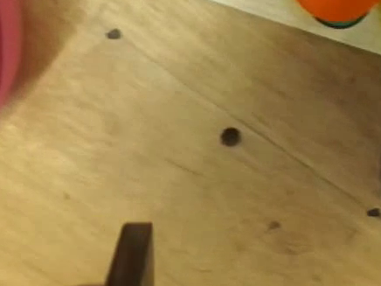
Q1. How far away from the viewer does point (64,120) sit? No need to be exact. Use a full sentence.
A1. The depth of point (64,120) is 30 centimetres.

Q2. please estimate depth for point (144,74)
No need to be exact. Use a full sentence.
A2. The depth of point (144,74) is 29 centimetres.

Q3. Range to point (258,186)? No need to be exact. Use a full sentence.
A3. The camera's distance to point (258,186) comes out to 30 centimetres.

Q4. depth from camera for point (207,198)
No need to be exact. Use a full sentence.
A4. Point (207,198) lies at roughly 30 centimetres from the camera.

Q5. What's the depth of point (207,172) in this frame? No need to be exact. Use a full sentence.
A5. Point (207,172) is at a depth of 30 centimetres.

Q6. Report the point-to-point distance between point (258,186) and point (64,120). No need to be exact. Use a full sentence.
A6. The estimated distance from point (64,120) to point (258,186) is 9 centimetres.

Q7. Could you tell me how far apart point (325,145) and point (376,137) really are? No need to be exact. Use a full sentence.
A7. The estimated distance from point (376,137) to point (325,145) is 2 centimetres.

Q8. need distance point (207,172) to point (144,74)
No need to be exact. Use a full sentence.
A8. The direct distance between point (207,172) and point (144,74) works out to 5 centimetres.

